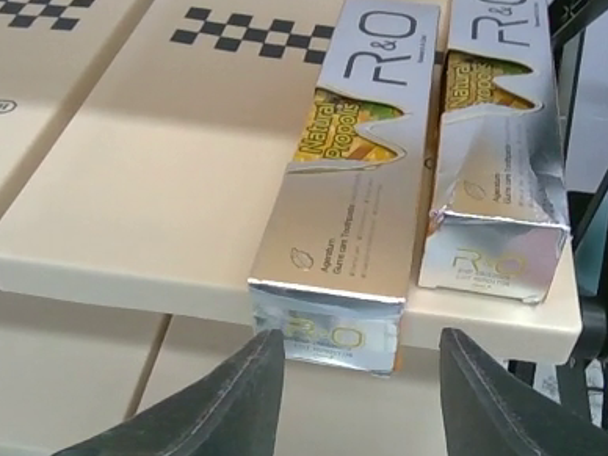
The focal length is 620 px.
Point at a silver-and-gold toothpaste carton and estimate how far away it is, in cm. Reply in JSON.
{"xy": [336, 257], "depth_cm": 18.9}
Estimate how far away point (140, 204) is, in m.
0.25
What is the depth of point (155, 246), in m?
0.24
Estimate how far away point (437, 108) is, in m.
0.27
